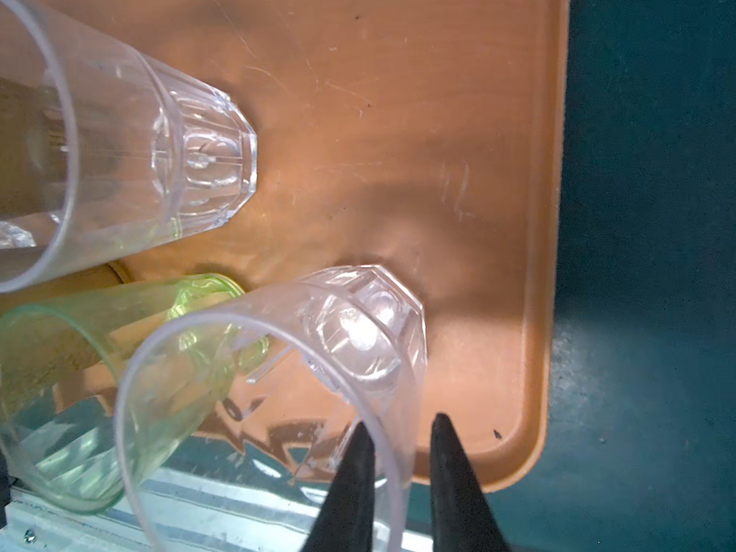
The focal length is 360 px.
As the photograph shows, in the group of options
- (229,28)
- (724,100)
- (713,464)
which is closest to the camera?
(724,100)

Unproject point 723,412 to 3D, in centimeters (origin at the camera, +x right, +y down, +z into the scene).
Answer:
(14.1, 5.1, 14.0)

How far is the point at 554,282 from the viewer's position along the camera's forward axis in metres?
0.145

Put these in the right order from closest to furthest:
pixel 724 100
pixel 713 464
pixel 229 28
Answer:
1. pixel 724 100
2. pixel 713 464
3. pixel 229 28

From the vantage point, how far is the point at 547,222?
0.141m

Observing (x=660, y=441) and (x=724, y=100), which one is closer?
(x=724, y=100)

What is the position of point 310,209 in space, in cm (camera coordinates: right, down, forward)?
(-2.8, -3.2, 17.7)

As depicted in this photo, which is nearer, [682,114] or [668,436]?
[682,114]

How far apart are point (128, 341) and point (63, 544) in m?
0.262

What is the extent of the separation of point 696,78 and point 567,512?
178 mm

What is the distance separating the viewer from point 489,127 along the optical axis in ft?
0.467

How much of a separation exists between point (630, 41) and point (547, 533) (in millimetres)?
202

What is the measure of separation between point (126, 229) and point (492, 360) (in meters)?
0.150

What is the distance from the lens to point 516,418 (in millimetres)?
167

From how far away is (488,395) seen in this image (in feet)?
0.553

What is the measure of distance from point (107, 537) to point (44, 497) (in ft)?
0.550

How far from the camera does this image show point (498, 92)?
0.138m

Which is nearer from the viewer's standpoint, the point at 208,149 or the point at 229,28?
the point at 208,149

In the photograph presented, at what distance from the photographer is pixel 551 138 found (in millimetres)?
132

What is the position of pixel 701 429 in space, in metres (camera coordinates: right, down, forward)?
(0.135, 0.058, 0.144)

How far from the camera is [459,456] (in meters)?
0.082

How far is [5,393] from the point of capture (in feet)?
0.505

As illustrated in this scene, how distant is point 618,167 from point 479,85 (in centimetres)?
6.4
